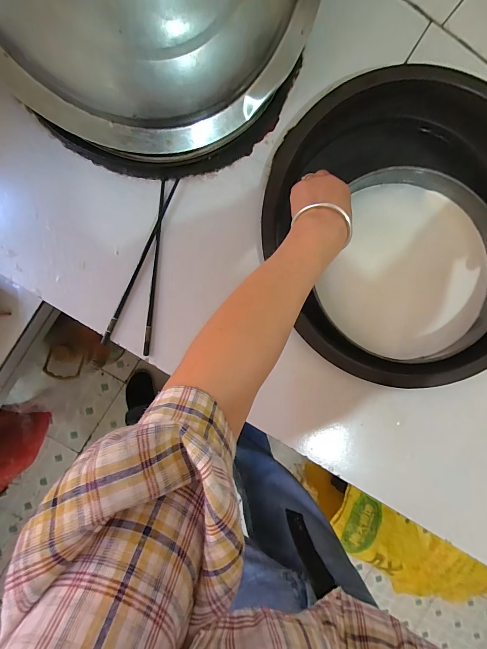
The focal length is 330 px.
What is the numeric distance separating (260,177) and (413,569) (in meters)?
1.219

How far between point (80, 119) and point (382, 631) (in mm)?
561

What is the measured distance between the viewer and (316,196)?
358 mm

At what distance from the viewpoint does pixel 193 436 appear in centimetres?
16.3

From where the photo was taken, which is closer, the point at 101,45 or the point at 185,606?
the point at 185,606

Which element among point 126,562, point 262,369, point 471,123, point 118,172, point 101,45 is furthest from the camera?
point 471,123

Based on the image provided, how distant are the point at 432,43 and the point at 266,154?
27.7cm

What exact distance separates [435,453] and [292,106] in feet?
1.742

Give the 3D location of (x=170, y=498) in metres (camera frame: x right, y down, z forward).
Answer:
(-0.038, 0.092, 0.172)

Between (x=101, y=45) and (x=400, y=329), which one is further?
(x=400, y=329)

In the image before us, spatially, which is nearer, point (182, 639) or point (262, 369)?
point (182, 639)

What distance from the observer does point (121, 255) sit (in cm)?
42.6

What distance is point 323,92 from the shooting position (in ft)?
1.432

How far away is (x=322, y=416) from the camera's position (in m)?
0.455

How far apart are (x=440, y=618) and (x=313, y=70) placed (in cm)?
190.1

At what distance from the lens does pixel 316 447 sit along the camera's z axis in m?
0.454

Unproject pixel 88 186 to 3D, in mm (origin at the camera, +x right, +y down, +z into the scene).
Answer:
(-199, -178, 420)

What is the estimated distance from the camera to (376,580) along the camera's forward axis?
127.3 centimetres

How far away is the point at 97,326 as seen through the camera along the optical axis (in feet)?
1.406

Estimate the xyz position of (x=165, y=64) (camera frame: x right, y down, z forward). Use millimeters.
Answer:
(-85, -285, 356)

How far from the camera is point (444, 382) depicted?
1.479 feet

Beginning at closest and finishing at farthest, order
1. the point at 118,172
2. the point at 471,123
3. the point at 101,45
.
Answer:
the point at 101,45
the point at 118,172
the point at 471,123

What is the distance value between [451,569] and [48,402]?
4.486ft
